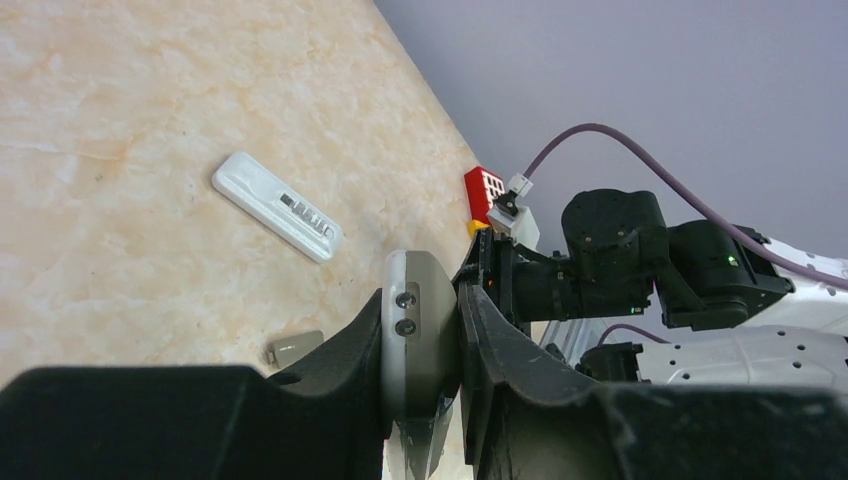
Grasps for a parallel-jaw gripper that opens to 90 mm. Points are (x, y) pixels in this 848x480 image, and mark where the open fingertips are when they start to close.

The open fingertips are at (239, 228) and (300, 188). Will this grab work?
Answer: Yes

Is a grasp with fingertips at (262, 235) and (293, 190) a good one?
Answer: Yes

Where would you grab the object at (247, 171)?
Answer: [[263, 246], [290, 179]]

